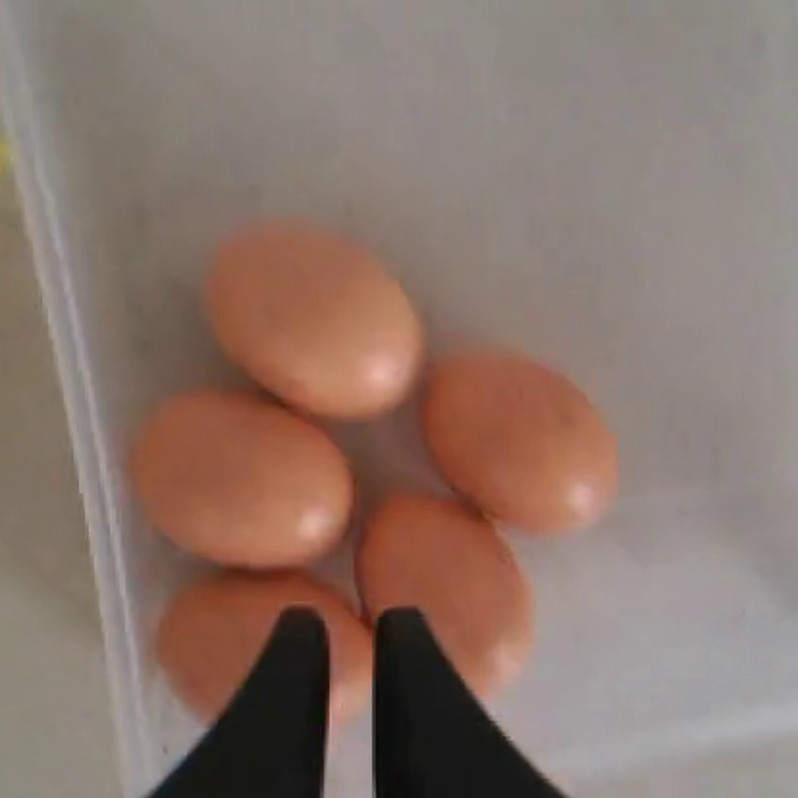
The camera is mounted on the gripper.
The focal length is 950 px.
> Figure out the distance from the fingertips to the box at [681, 174].
Right now, the box at [681, 174] is 23.0 centimeters from the gripper tips.
